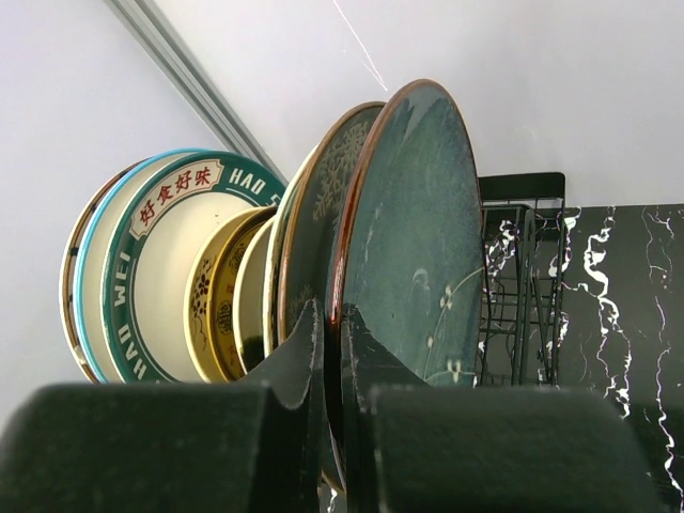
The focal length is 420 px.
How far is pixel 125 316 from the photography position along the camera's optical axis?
0.25 m

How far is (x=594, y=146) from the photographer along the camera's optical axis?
46.4cm

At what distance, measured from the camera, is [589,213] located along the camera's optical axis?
1.785 ft

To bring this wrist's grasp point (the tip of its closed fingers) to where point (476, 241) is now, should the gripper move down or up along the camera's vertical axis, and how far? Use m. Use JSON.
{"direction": "up", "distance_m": 0.032}

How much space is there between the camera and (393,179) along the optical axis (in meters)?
0.18

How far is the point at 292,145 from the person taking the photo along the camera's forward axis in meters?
0.60

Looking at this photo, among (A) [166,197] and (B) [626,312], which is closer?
(A) [166,197]

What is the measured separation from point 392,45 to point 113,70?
0.30m

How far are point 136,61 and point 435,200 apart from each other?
0.42m

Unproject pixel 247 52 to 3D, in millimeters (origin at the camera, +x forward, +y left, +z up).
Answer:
(479, 111, 240)

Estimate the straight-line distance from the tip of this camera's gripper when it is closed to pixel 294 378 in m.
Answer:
0.07

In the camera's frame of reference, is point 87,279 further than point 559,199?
No

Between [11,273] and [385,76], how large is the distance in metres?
0.41

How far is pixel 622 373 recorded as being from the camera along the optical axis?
1.422 ft

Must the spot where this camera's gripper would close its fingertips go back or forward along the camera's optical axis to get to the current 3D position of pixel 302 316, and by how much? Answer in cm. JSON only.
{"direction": "back", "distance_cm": 2.3}

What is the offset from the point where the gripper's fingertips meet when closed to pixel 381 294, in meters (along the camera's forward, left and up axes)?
(0.033, -0.018, 0.004)

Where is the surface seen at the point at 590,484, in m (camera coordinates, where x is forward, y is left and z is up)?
(0.030, -0.018, -0.016)

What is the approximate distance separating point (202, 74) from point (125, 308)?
15.02 inches

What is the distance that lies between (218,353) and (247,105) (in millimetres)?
400

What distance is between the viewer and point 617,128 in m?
0.44

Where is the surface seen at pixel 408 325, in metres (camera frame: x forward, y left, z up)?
(0.205, -0.032, -0.032)

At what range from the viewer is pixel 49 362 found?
39.6cm

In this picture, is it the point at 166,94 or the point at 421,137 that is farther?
the point at 166,94

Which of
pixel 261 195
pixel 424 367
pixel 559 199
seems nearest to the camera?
pixel 424 367

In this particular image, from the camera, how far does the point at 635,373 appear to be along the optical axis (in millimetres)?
428

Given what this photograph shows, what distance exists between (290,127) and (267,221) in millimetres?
318

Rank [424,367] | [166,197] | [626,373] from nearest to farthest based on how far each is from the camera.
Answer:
[424,367], [166,197], [626,373]
